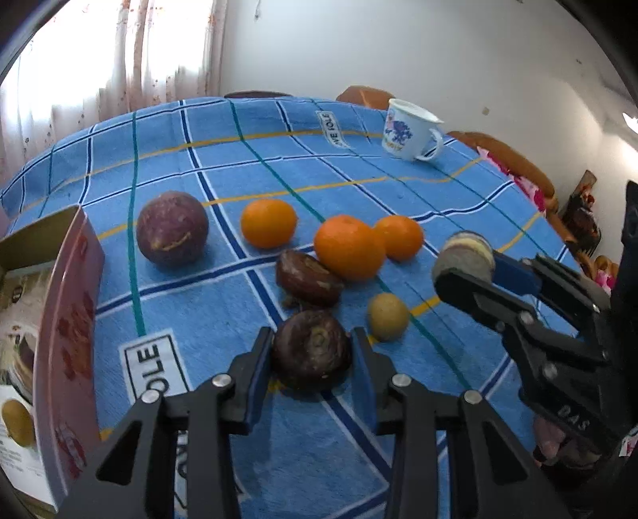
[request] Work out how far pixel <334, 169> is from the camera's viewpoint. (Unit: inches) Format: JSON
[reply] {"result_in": 11.0}
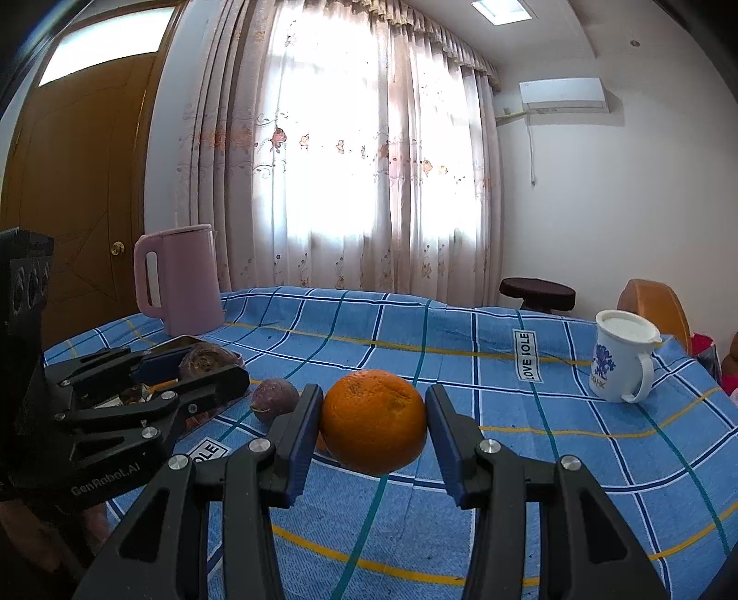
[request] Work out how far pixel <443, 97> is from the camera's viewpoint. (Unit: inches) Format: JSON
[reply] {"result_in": 61.0}
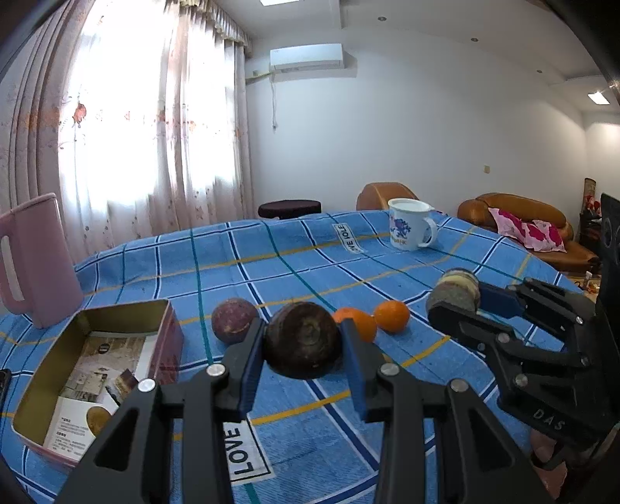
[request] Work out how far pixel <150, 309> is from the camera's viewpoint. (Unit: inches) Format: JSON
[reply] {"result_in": 8.9}
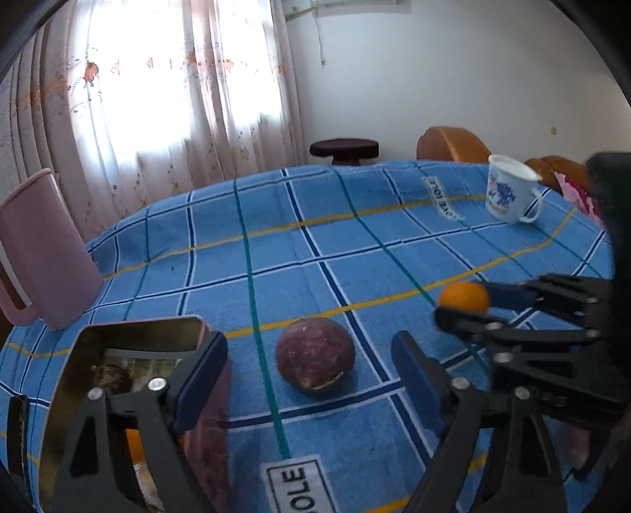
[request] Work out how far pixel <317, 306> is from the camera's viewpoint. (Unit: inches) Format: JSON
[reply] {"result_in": 8.3}
